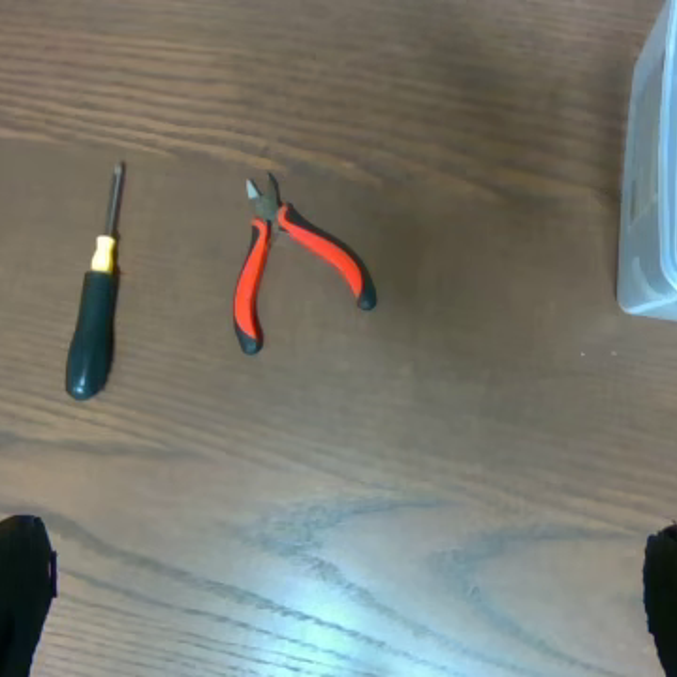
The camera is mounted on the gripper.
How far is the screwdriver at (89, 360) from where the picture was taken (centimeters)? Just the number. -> 35.8
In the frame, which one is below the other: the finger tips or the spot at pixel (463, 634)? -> the spot at pixel (463, 634)
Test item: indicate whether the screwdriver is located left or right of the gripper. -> left
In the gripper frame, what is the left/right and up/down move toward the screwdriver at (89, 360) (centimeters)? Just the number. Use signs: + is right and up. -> -15.3, -9.7
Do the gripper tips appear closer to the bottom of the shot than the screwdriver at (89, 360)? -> yes
